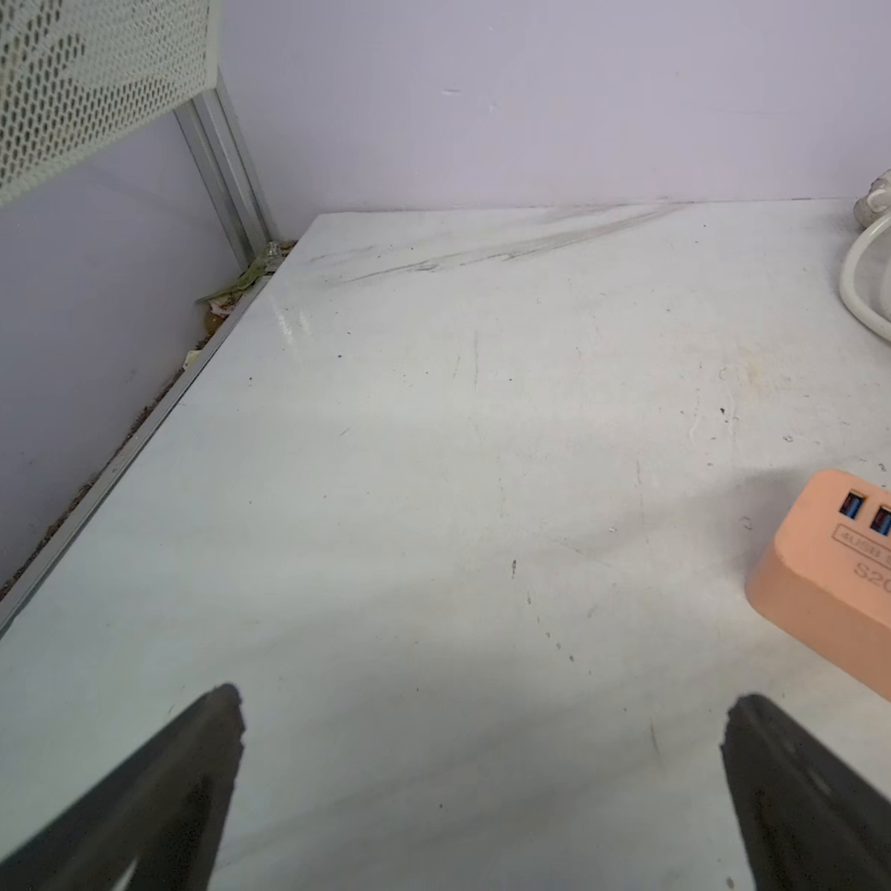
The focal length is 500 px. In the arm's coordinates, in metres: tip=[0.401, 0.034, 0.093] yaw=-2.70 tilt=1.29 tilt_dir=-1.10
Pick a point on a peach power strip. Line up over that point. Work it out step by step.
Peach power strip: pixel (880, 583)
Where the gripper would land: (514, 824)
Error right in the image: about 0.119 m
Error up in the image: about 0.050 m
Image right, in the arm's axes = (cos(yaw), sin(yaw)) = (cos(-2.70), sin(-2.70)) = (-0.904, -0.427)
Image up, in the arm's axes = (-sin(yaw), cos(yaw)) = (0.427, -0.904)
Move = error right * image right + error up * image up = 0.119 * (-0.904, -0.427) + 0.050 * (0.427, -0.904) = (-0.086, -0.096) m
Goal = tip + move = (0.401, 0.034) + (-0.086, -0.096) = (0.315, -0.062) m
Length of the move = sqrt((-0.086)^2 + (-0.096)^2) = 0.129 m
Lined up before moving (within 0.02 m)? 0.129 >= 0.02, so no
